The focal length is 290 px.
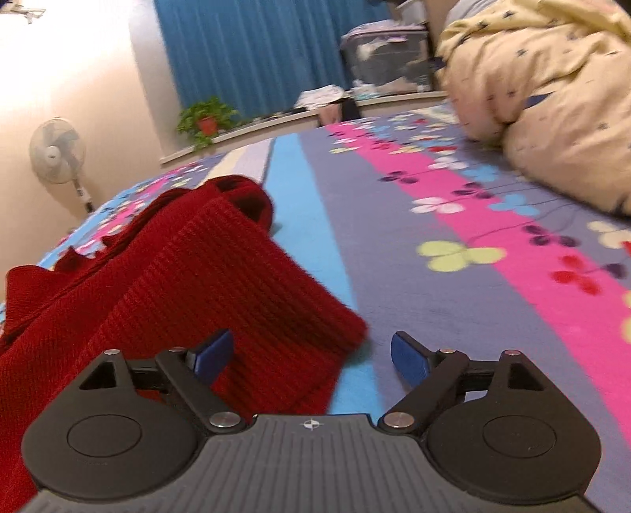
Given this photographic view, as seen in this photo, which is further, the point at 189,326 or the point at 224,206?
the point at 224,206

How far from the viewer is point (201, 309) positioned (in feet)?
0.524

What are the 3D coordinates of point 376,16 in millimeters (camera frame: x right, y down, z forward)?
(519, -2007, 1720)

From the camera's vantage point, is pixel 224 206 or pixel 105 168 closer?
pixel 224 206

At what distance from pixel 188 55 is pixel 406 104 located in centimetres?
173.1

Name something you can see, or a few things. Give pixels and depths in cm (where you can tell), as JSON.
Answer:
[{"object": "potted plant", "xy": [205, 118], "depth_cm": 170.6}, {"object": "cream star-print quilt", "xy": [544, 91]}, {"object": "fan", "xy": [59, 154]}, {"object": "storage box", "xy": [387, 55], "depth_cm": 144.7}, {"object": "sweater", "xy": [196, 284], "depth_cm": 16.3}]

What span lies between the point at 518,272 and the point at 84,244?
2.866ft

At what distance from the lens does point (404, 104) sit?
1554 mm

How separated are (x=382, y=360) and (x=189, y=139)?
6.847 feet

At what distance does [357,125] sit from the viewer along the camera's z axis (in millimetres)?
1018

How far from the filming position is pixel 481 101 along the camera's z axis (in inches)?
14.06

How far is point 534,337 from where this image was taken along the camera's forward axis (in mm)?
144

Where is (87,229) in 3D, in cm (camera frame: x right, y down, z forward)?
(-72.3, -11.3, 74.6)

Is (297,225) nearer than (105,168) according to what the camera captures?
Yes

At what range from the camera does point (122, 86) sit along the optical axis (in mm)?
1332

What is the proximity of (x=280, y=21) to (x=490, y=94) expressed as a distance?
216.5 centimetres

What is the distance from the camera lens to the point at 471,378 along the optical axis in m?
0.080

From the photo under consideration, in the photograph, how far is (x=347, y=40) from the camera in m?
1.540
